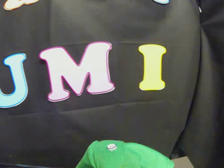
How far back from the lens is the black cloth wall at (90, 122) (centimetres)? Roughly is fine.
About 80 centimetres.

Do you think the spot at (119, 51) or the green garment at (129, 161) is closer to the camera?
Going with the green garment at (129, 161).

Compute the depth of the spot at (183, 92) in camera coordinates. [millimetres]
The depth is 833 millimetres.

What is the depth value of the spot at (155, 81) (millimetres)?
Depth: 814 millimetres.

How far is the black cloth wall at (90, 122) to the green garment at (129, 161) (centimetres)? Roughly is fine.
70 centimetres

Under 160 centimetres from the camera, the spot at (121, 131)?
Yes

